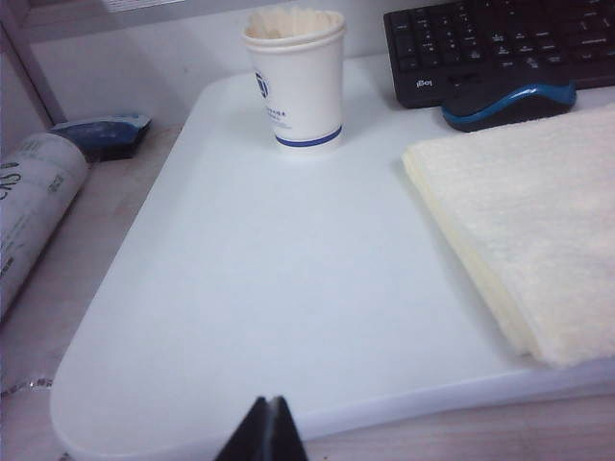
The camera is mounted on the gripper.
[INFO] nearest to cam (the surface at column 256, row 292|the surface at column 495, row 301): surface at column 495, row 301
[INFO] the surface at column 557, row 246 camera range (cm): 20.5
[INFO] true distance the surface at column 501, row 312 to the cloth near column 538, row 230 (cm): 5.7
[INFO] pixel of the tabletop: column 259, row 288
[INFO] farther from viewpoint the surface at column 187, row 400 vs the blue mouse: blue mouse
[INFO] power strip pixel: Not in frame
